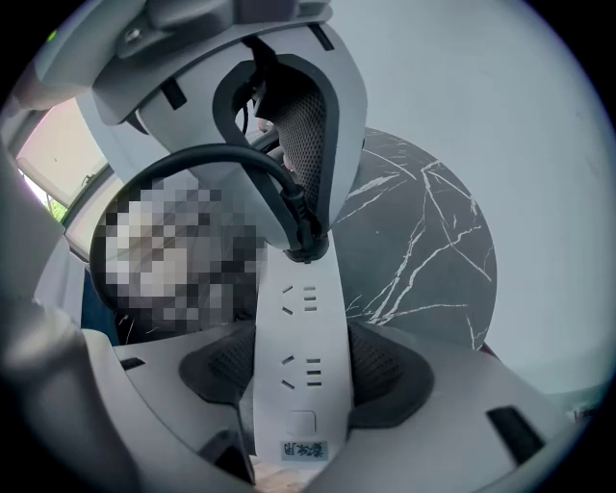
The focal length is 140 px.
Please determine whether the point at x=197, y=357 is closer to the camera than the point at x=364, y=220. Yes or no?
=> yes
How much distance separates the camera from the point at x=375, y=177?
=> 21.5 centimetres
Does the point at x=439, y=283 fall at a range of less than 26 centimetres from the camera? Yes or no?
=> yes
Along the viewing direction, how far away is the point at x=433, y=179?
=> 21.7 centimetres
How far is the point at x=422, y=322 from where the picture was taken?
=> 10.0 centimetres
